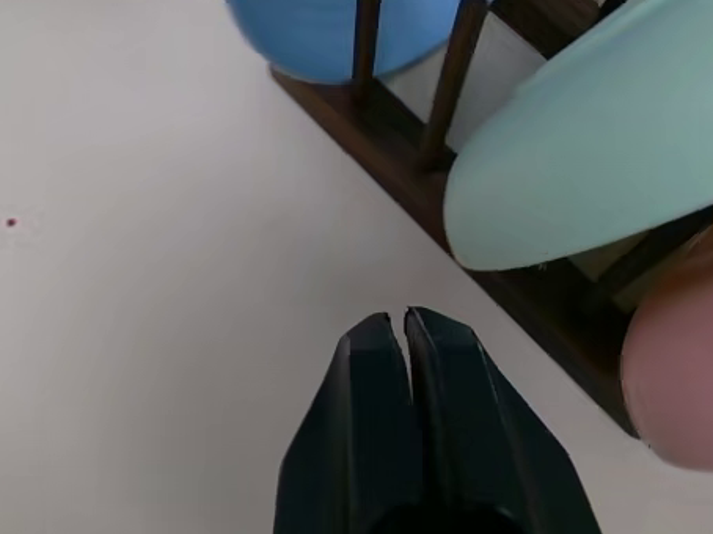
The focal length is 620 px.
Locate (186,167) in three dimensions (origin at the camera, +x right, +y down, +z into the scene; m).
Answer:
(-0.067, -0.039, 0.241)

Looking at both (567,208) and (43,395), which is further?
(43,395)

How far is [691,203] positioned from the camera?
0.339 feet

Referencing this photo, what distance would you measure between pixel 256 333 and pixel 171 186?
0.223ft

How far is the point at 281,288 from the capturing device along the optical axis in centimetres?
22.7

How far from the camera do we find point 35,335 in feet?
0.707

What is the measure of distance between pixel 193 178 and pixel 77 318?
68mm

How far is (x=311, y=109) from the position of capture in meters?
0.241

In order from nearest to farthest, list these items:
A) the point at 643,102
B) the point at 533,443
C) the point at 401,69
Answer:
the point at 533,443
the point at 643,102
the point at 401,69

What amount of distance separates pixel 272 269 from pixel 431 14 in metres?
0.126

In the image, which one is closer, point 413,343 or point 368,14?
point 413,343

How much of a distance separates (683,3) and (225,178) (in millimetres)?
174

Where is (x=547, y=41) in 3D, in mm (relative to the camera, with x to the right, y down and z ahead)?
(81, -95, 266)

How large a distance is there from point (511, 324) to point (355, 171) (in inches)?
3.29

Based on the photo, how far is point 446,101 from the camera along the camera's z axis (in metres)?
0.198

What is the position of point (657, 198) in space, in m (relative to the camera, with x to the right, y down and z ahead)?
(0.051, -0.012, 0.106)

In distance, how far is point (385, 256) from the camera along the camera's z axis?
0.235 metres

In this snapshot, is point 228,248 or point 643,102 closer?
point 643,102

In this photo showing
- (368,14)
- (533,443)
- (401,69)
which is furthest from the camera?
(401,69)

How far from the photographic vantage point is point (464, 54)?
18.1 centimetres

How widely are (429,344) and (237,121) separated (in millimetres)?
190

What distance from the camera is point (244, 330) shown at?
22.0 cm

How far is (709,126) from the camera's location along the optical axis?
9.8 cm
